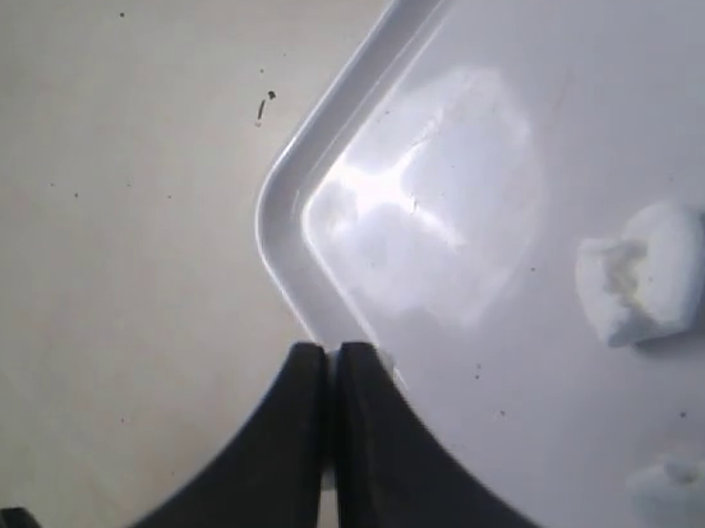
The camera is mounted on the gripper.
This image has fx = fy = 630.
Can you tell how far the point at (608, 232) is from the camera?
about 0.169 metres
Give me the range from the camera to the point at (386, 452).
about 0.082 metres
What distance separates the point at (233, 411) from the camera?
about 0.260 metres
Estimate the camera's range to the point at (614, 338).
about 0.165 metres
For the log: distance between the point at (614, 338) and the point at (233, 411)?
about 0.155 metres
